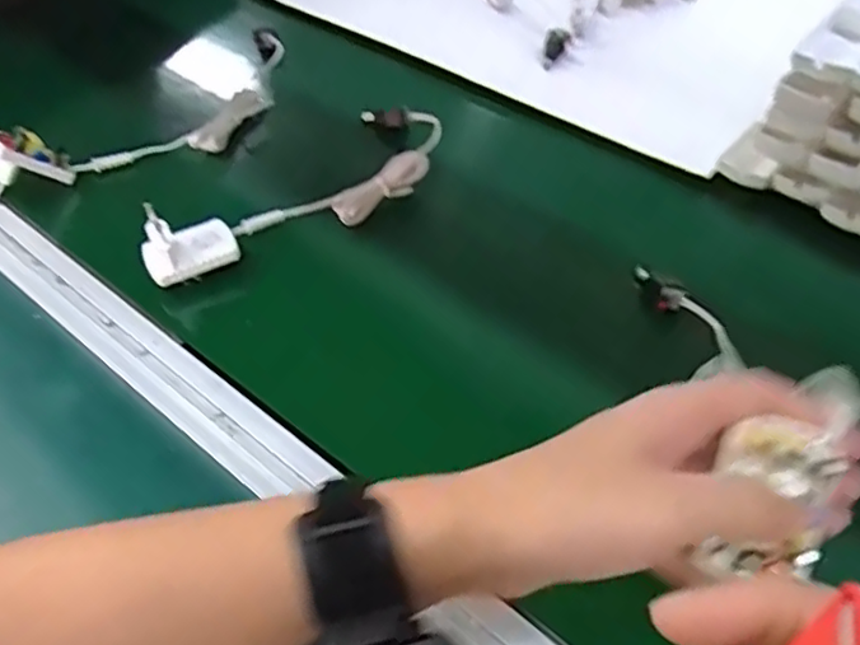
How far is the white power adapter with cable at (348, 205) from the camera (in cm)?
53.9
